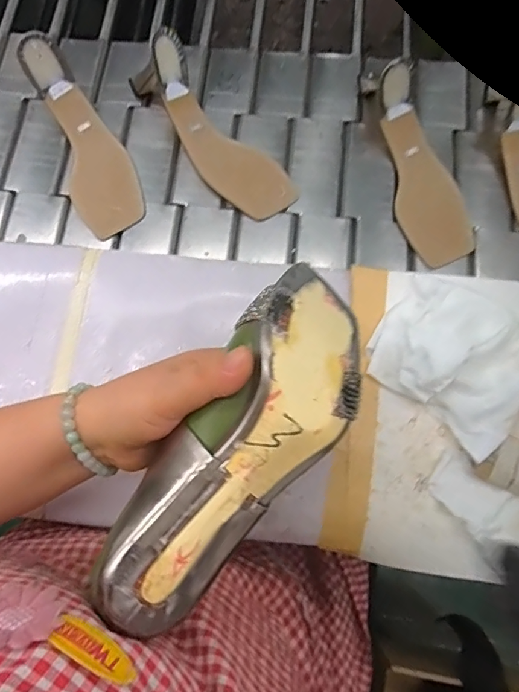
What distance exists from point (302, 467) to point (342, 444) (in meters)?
0.136

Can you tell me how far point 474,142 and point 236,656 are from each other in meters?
0.559

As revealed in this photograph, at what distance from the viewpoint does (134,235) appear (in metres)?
0.485

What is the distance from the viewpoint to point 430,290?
1.293ft

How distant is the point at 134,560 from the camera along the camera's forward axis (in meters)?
0.218

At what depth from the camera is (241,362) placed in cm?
22.7

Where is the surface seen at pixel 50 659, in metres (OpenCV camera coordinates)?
(-0.085, 0.128, 0.181)

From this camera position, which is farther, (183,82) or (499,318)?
(183,82)

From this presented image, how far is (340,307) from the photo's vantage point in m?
0.301

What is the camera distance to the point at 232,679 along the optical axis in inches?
8.99

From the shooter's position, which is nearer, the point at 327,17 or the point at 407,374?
the point at 407,374

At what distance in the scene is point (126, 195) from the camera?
0.495m

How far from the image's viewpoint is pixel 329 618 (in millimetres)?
456

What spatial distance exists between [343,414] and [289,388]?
3.6cm

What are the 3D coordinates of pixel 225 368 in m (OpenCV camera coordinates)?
(-0.018, 0.011, 0.230)

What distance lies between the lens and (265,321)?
24.4 cm

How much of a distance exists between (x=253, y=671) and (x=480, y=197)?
499 mm

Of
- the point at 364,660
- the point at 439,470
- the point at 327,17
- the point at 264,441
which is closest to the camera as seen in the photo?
the point at 264,441

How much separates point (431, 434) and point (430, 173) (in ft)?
0.980

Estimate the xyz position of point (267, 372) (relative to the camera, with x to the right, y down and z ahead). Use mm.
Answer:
(4, 14, 235)

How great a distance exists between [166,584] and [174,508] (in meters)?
0.036

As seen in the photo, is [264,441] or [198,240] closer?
[264,441]

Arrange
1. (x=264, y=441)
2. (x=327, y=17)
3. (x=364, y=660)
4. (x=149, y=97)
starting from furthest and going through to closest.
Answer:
(x=327, y=17)
(x=149, y=97)
(x=364, y=660)
(x=264, y=441)
